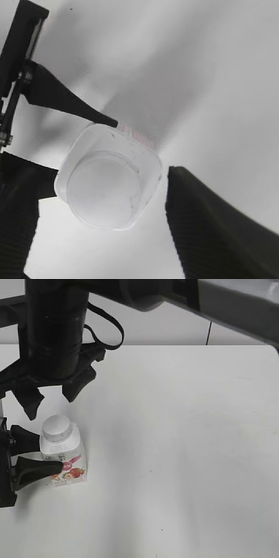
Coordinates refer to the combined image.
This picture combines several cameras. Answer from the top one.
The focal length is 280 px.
- how far ahead along the gripper direction is the cap at <103, 188>
Roughly is fine.
- 2cm
